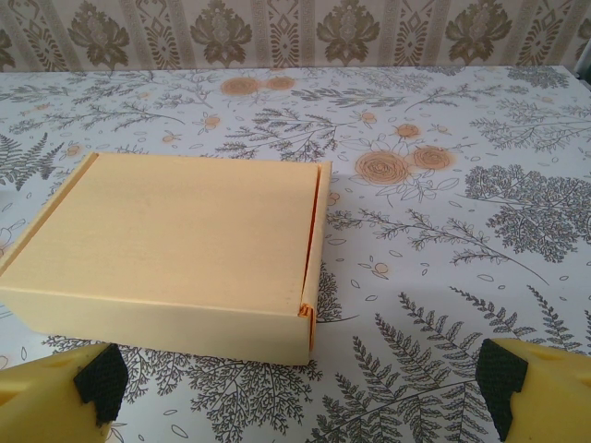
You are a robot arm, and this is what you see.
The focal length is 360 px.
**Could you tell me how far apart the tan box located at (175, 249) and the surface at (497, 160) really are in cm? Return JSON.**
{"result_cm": 24.4}

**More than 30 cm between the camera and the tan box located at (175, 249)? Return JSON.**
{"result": false}

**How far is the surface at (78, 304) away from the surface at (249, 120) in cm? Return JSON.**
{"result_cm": 21.4}

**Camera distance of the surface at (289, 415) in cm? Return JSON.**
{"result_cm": 16.0}

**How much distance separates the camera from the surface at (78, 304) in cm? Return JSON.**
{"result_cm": 16.0}

